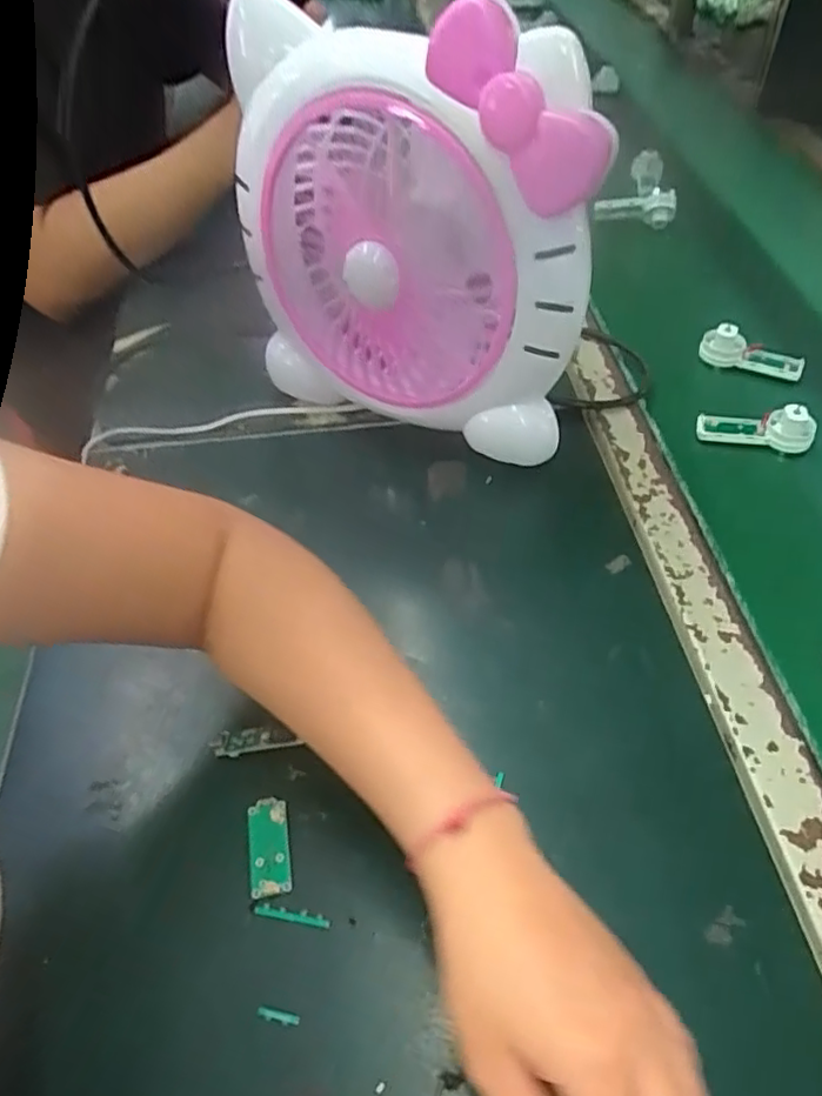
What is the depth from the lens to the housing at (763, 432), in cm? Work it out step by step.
Edges: (695, 429), (817, 429)
Actual size across the view: about 10.0 cm
Size in the image = 817 - 695 = 122 px
Focal length: about 710 px
Distance = focal length * actual size / size in the image = 710 * 10.0 / 122 = 58.2 cm
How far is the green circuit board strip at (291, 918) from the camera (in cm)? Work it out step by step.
Edges: (253, 907), (330, 925)
Actual size across the view: about 3.9 cm
Size in the image = sqrt((330 - 253)^2 + (925 - 907)^2) = 79 px
Distance = focal length * actual size / size in the image = 710 * 3.9 / 79 = 35.1 cm
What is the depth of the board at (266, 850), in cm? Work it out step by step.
Edges: (266, 798), (272, 898)
Actual size across the view: about 5.1 cm
Size in the image = sqrt((272 - 266)^2 + (898 - 798)^2) = 100 px
Distance = focal length * actual size / size in the image = 710 * 5.1 / 100 = 36.2 cm
